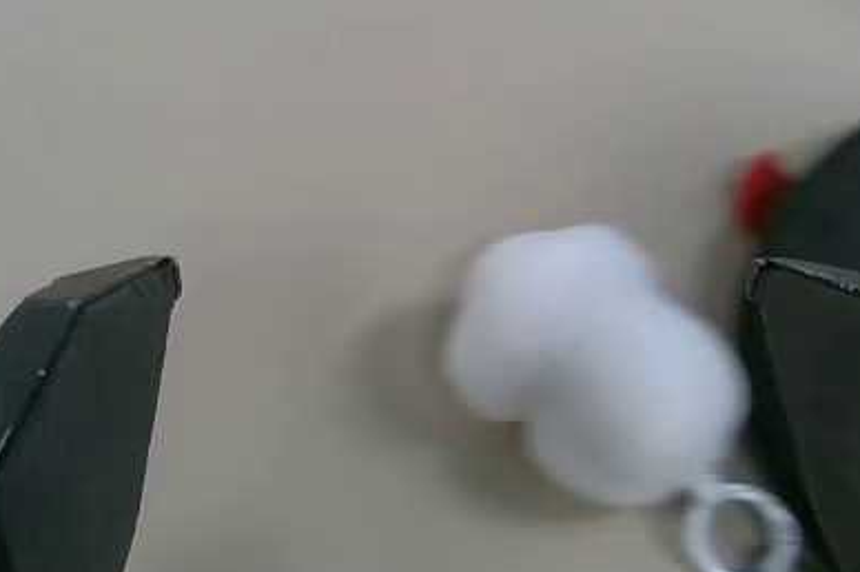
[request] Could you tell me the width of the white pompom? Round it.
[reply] Roughly 0.05 meters
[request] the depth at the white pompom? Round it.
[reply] Roughly 0.19 meters
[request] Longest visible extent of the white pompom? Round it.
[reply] Roughly 0.07 meters
